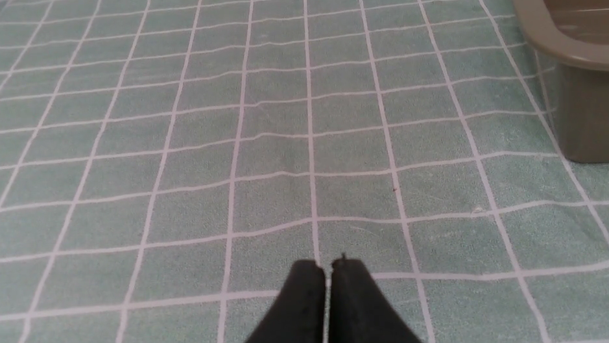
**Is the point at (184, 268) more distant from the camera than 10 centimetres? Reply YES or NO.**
YES

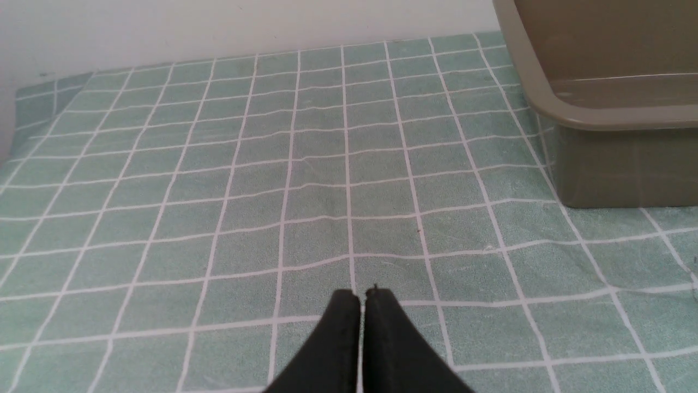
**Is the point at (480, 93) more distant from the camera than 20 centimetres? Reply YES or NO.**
YES

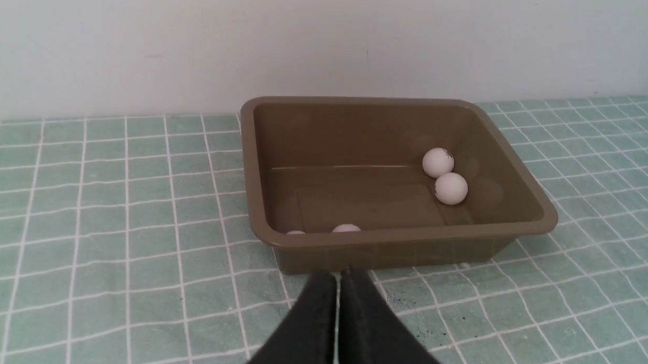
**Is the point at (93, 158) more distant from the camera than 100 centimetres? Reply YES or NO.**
NO

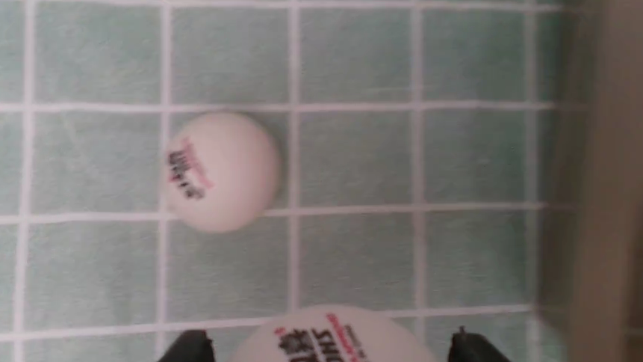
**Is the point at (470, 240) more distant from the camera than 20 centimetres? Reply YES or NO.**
YES

